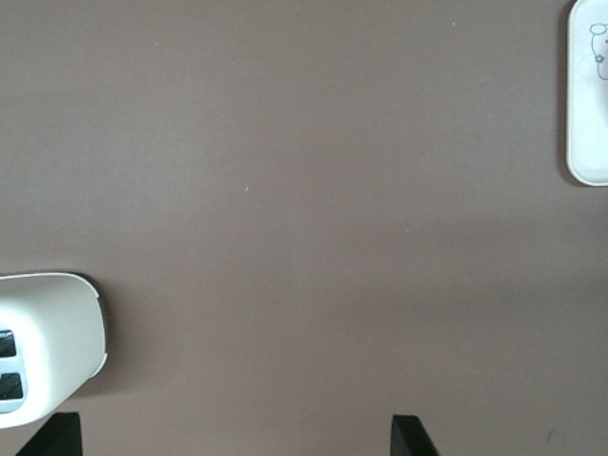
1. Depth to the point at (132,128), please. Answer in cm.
61.9
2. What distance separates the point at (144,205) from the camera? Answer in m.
0.626
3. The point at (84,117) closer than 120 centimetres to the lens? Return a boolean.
True
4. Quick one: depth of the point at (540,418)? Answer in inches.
26.1
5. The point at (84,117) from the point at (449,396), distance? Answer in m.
0.561
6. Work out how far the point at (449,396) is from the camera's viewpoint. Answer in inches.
25.9
